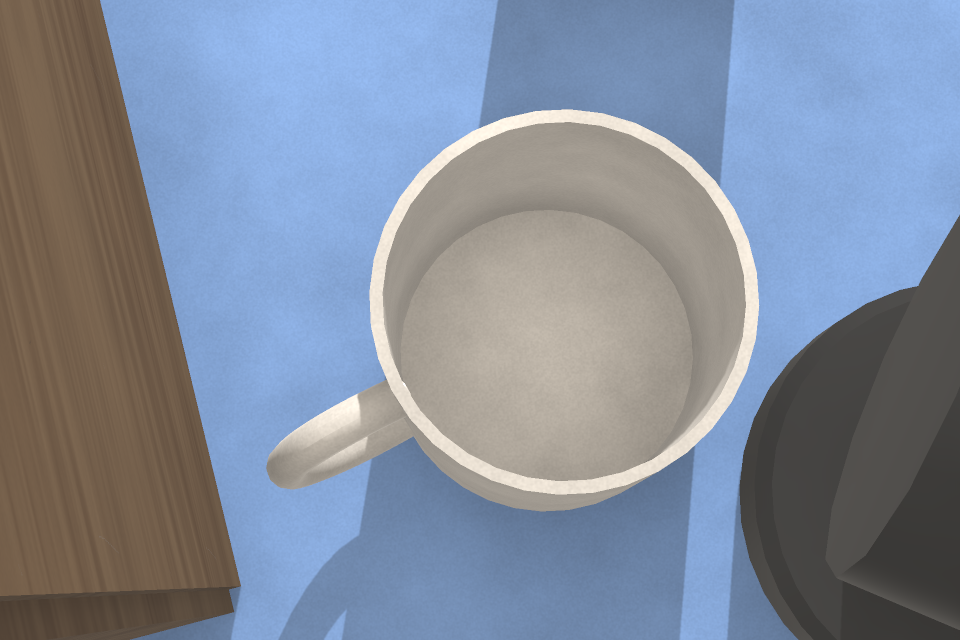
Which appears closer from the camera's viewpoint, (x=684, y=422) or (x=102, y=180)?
(x=102, y=180)

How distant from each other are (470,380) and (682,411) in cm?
6.0

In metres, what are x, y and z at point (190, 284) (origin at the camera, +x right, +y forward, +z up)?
(-0.083, 0.512, 0.010)

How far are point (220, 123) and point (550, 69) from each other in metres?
0.097

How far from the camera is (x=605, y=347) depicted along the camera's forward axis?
1.659 ft

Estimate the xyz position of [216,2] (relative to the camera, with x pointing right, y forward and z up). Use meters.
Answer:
(-0.077, 0.524, 0.093)

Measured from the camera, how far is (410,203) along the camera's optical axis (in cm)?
41.0

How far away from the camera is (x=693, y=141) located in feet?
1.701

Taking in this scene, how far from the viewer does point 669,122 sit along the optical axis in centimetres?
51.9

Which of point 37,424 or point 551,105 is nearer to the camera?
point 37,424

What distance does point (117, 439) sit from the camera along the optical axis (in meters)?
0.367

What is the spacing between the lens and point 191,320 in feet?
1.675

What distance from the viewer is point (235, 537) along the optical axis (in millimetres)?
502

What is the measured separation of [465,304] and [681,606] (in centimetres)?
10.4

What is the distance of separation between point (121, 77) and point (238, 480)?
12.2cm

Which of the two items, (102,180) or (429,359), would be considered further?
(429,359)

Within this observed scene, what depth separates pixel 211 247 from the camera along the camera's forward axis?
513mm
